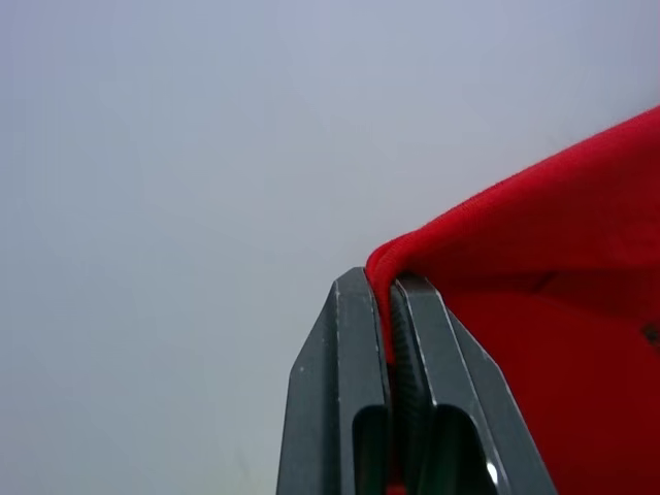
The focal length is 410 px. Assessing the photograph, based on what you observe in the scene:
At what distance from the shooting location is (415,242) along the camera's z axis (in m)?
0.087

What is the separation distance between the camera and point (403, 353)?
0.232ft

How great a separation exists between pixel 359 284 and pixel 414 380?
22mm

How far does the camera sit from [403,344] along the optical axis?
71 millimetres

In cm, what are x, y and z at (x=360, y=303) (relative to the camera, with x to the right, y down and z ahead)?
(0.6, 1.1, 7.5)

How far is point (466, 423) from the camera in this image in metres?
0.060

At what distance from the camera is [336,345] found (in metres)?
0.068

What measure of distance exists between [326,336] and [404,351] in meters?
0.014

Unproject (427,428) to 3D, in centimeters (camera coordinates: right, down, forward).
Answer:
(1.5, 2.8, 6.2)

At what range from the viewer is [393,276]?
8.4 centimetres

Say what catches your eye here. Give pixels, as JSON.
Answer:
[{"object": "t-shirt", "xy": [536, 310]}]

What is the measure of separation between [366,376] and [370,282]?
2.3 centimetres

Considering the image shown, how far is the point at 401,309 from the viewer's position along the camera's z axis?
0.076m

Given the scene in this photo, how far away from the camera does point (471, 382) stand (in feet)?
0.209
